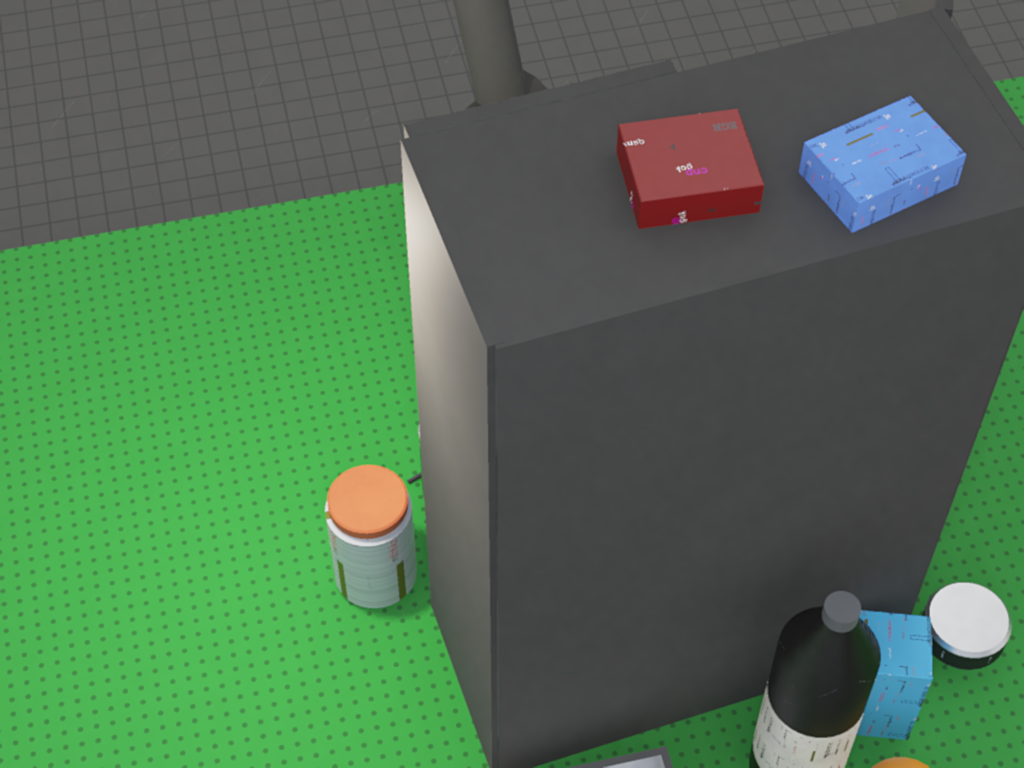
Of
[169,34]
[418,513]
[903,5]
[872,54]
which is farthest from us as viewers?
[169,34]

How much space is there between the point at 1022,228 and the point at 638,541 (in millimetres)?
392

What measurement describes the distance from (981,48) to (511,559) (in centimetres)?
234.8

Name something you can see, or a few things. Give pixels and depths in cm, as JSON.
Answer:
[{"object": "jar", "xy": [371, 536], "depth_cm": 177.0}, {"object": "box", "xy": [881, 163], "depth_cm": 127.5}]

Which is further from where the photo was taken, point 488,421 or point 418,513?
point 418,513

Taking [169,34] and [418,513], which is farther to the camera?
[169,34]

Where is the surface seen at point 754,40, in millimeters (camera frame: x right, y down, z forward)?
(454, -643, 3500)

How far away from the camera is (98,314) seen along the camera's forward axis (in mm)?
2099

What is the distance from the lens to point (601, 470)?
1.39m

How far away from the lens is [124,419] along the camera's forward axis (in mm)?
2015

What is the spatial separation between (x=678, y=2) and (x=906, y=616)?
2.06 metres

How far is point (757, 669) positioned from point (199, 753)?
539mm

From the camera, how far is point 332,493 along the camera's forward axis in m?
1.79

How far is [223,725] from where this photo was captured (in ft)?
5.93

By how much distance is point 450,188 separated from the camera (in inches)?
51.29

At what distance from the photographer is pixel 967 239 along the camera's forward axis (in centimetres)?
130.5

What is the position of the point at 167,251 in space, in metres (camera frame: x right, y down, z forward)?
(-0.396, -0.153, 2.152)

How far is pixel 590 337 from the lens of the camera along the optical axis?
124.7 cm
